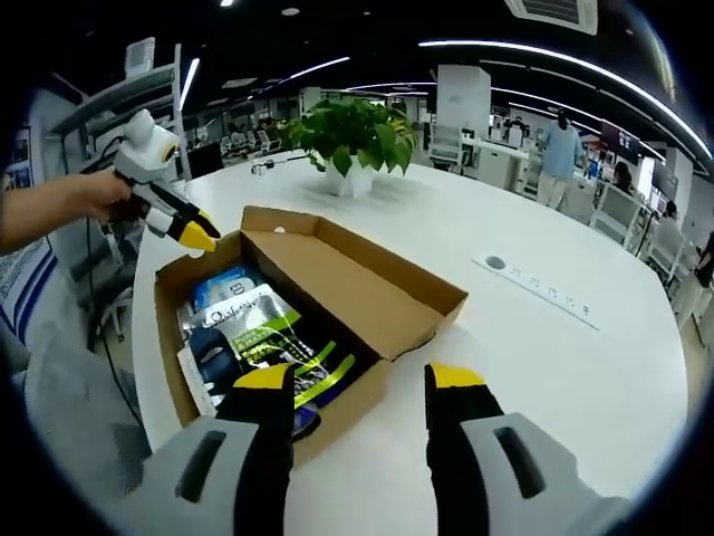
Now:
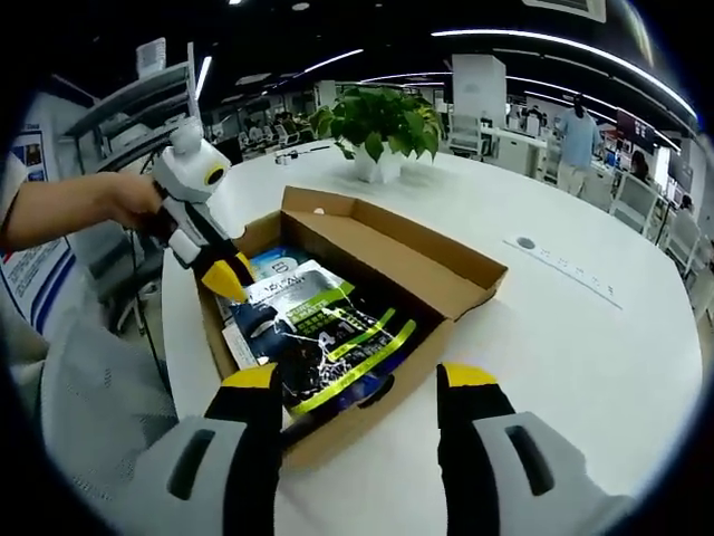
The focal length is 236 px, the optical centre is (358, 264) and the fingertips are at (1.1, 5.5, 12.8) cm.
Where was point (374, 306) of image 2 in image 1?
[316, 338]
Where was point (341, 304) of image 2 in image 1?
[285, 333]
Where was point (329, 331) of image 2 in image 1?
[270, 361]
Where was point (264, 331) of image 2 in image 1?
[213, 356]
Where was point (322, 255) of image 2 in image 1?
[276, 279]
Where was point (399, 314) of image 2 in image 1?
[340, 348]
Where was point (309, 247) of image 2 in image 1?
[265, 269]
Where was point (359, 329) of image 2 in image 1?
[298, 362]
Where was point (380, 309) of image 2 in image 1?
[322, 342]
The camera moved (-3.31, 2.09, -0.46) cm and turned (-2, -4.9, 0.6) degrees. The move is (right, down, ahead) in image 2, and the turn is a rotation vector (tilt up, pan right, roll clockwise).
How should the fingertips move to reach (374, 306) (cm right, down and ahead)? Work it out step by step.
Match in image 1: (316, 338)
Lens distortion: small
Corrected for the turn = (316, 338) rotated by (2, 4.9, -0.6) degrees = (338, 329)
Parallax in x = 338 − 374 = -36 px
Pixels from centre = 338 − 358 = -20 px
Depth = (focal length × move right − pixels from centre × move ahead) ÷ parallax = (236 × (-3.31) − (-20) × (-0.46)) ÷ (-36) = (-781.16 − 9.2) ÷ (-36) = -790.36 ÷ (-36) = 22.0 cm
Right of the camera = (x − centre x) × depth ÷ focal length = (374 − 358) × 22.0 ÷ 236 = 1.5 cm
Down from the camera = (y − centre y) × depth ÷ focal length = (306 − 264) × 22.0 ÷ 236 = 3.9 cm
From the fingertips = (right, down, depth) − fingertips = (1.5, 3.9, 22.0) − (1.1, 5.5, 12.8) = (0.4, -1.6, 9.2) cm
Would closing now pinch that exact spot? no
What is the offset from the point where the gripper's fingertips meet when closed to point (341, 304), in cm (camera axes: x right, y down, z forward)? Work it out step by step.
Match in image 1: (285, 333)
Lens distortion: too large to triangulate
Depth by eye ≈ 21.7 cm
Right of the camera = (x − centre x) × depth ÷ focal length = (341 − 358) × 21.7 ÷ 236 = -1.6 cm
Down from the camera = (y − centre y) × depth ÷ focal length = (304 − 264) × 21.7 ÷ 236 = 3.7 cm
From the fingertips = (right, down, depth) − fingertips = (-1.6, 3.7, 21.7) − (1.1, 5.5, 12.8) = (-2.7, -1.8, 8.9) cm
Would closing now pinch that exact spot? no
